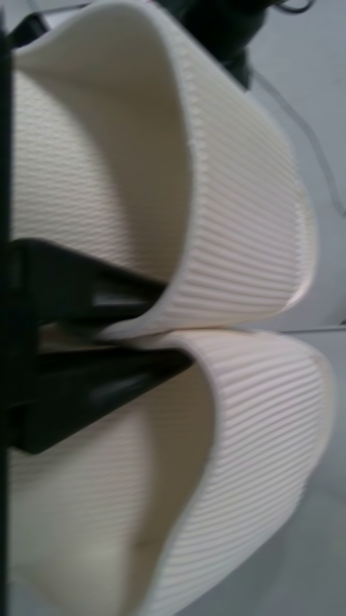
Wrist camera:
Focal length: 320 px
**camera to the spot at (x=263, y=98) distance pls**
Around 106.5 cm.

